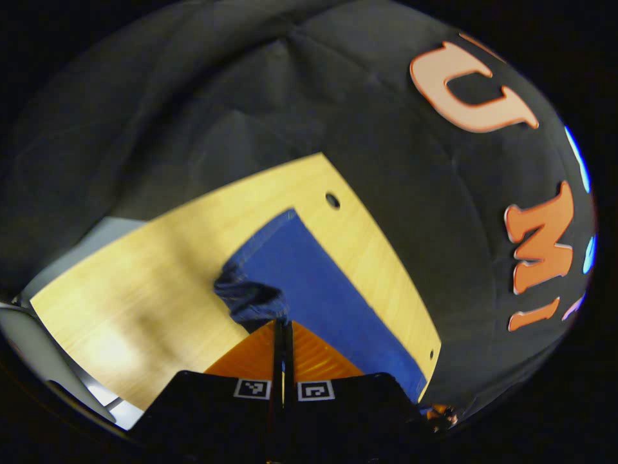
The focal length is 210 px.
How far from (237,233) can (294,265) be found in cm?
12.2

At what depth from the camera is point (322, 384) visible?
5.9 centimetres

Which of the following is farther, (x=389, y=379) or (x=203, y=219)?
(x=203, y=219)

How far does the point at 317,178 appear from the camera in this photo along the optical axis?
0.578 metres

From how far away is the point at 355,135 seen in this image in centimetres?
52.1

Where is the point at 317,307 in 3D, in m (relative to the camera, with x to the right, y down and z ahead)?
(0.019, 0.157, 0.358)

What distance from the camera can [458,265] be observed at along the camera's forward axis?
56.5 centimetres

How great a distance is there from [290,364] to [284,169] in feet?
1.593

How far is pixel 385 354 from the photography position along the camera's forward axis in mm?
423

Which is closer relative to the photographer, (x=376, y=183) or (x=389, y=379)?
(x=389, y=379)

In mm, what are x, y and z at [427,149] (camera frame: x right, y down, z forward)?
(311, -238, 430)

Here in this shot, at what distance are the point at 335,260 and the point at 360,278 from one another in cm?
10.1

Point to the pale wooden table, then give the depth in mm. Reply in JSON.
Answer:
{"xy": [144, 283], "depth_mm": 186}

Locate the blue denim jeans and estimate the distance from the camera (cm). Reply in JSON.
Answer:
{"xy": [318, 290], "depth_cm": 38.1}

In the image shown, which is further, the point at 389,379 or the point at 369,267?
the point at 369,267

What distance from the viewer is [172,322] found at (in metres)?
0.190

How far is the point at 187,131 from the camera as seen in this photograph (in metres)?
0.538

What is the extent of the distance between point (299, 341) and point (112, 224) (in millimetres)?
1111

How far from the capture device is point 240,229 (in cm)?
32.5
